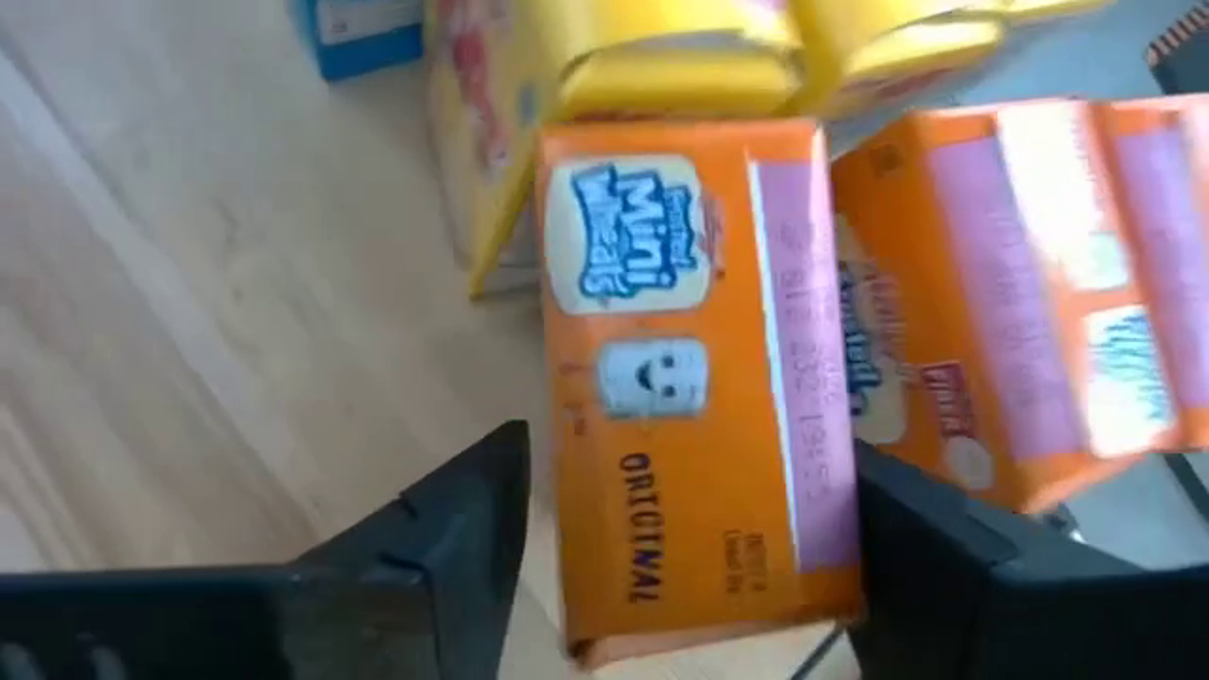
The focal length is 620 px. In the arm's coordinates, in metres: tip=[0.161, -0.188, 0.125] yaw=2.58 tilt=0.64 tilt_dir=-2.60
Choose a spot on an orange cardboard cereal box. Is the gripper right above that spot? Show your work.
Orange cardboard cereal box: at (690, 359)
Where the gripper would land: (676, 445)
Offset right in the picture ≈ -0.012 m (measured in the arm's xy plane; from this camera angle, the point appears right of the landing spot)
Offset up in the picture ≈ 0.010 m
Picture right, in the arm's axes = (cos(yaw), sin(yaw)) = (cos(2.58), sin(2.58)) = (-0.846, 0.533)
Picture up, in the arm's axes = (-sin(yaw), cos(yaw)) = (-0.533, -0.846)
Move = offset right · picture right + offset up · picture up = -0.012 · (-0.846, 0.533) + 0.010 · (-0.533, -0.846) = (0.005, -0.015) m
Goal = tip + move = (0.161, -0.188) + (0.005, -0.015) = (0.166, -0.203) m
Length of the move = √(0.005² + (-0.015)²) = 0.016 m
Lined up (within 0.02 m)? 0.016 < 0.02, so yes
